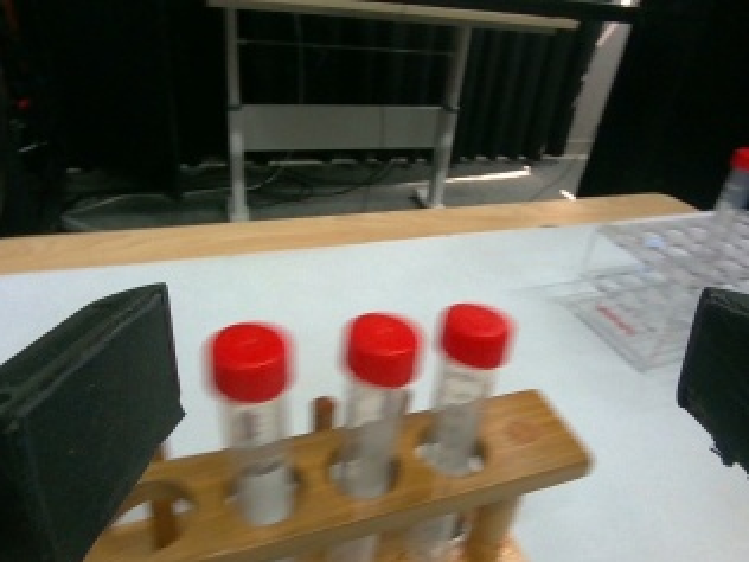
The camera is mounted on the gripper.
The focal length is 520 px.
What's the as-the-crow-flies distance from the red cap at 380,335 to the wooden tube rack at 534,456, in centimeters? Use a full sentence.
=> The distance from the red cap at 380,335 to the wooden tube rack at 534,456 is 7.2 centimeters.
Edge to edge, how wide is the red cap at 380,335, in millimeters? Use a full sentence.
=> The physical width of the red cap at 380,335 comes out to 17 millimeters.
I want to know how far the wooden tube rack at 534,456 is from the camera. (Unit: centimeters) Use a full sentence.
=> The camera is separated from the wooden tube rack at 534,456 by 16.6 centimeters.
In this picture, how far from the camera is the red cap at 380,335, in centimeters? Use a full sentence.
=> The distance between the lens and the red cap at 380,335 is 13.5 centimeters.
